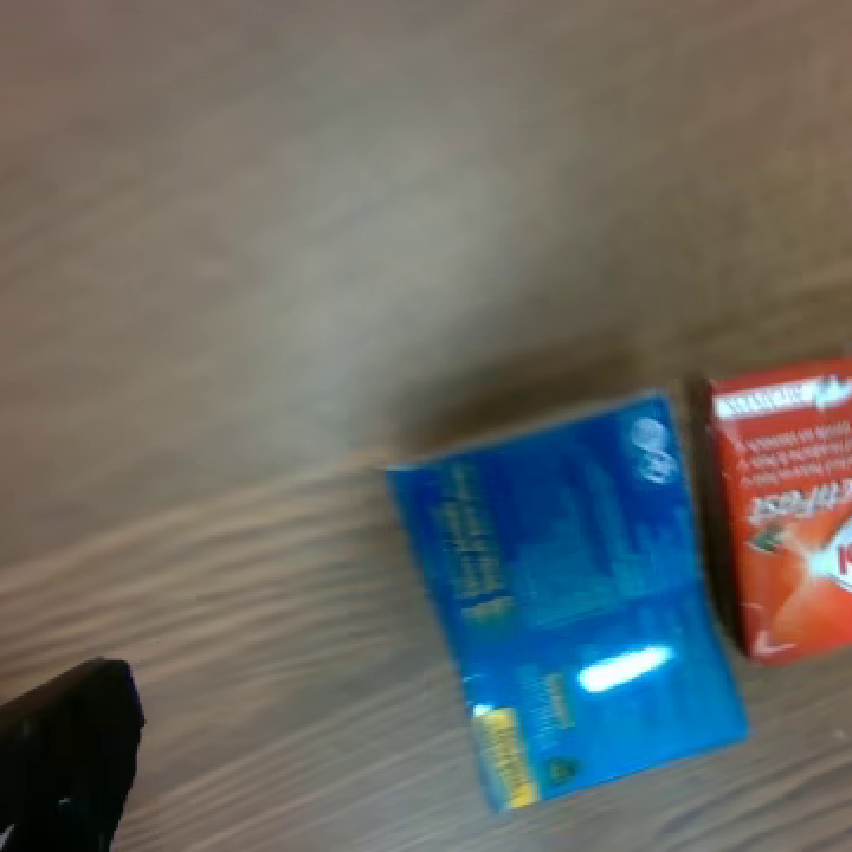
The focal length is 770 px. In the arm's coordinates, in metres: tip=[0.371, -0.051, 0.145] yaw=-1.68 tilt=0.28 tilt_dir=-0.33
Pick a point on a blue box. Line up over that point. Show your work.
Blue box: pixel (550, 512)
Where the gripper would land: (467, 484)
Gap right in the image ≈ 0.023 m
Gap up in the image ≈ -0.008 m
Image right, in the arm's axes = (cos(yaw), sin(yaw)) = (cos(-1.68), sin(-1.68)) = (-0.109, -0.994)
Image up, in the arm's axes = (-sin(yaw), cos(yaw)) = (0.994, -0.109)
Move = gap right × image right + gap up × image up = 0.023 × (-0.109, -0.994) + (-0.008) × (0.994, -0.109) = (-0.010, -0.022) m
Goal = tip + move = (0.371, -0.051) + (-0.010, -0.022) = (0.361, -0.073) m
Length of the move = √((-0.010)² + (-0.022)²) = 0.024 m
Lined up already (within 0.02 m)? 0.024 ≥ 0.02, so no
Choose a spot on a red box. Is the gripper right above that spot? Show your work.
Red box: pixel (834, 427)
Where the gripper would land: (467, 484)
Gap right in the image ≈ 0.103 m
Gap up in the image ≈ 0.016 m
Image right, in the arm's axes = (cos(yaw), sin(yaw)) = (cos(-1.68), sin(-1.68)) = (-0.109, -0.994)
Image up, in the arm's axes = (-sin(yaw), cos(yaw)) = (0.994, -0.109)
Move = gap right × image right + gap up × image up = 0.103 × (-0.109, -0.994) + 0.016 × (0.994, -0.109) = (0.005, -0.104) m
Goal = tip + move = (0.371, -0.051) + (0.005, -0.104) = (0.376, -0.155) m
Length of the move = √(0.005² + (-0.104)²) = 0.104 m
Lined up (within 0.02 m)? 0.104 ≥ 0.02, so no
